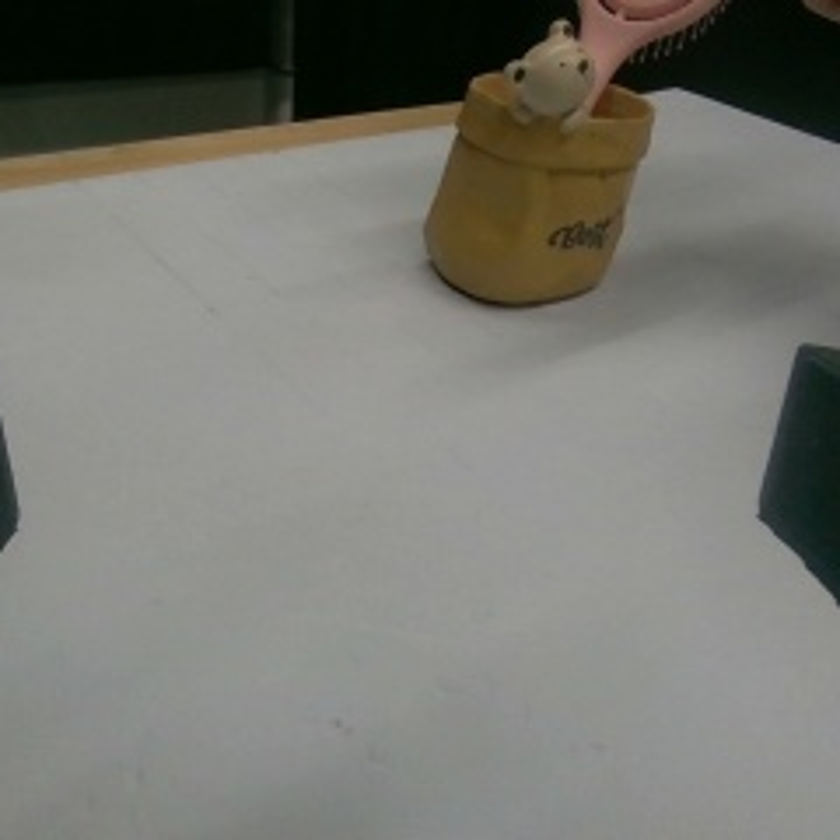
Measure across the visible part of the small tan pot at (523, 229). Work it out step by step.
Real span ≈ 7.5 cm
Edges: (448, 162), (622, 216)
Span in pixels = √((622 − 448)² + (216 − 162)²) = 182 px
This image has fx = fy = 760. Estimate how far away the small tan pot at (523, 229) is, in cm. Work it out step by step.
Depth = focal length × real span ÷ span in pixels = 760 × 7.5 ÷ 182 = 31.3 cm
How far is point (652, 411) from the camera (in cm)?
27.0
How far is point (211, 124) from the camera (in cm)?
182.2
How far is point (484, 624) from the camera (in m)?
0.189
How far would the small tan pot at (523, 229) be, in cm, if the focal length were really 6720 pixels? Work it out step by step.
Depth = focal length × real span ÷ span in pixels = 6720 × 7.5 ÷ 182 = 276.9 cm
